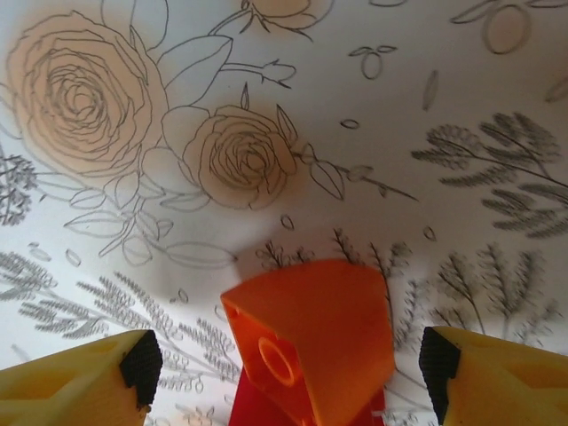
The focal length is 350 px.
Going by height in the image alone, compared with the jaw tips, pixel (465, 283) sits higher.
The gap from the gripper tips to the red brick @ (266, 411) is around 0.8 inches.
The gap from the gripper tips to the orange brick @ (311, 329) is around 0.9 inches.
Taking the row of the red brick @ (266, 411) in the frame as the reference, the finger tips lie above it.
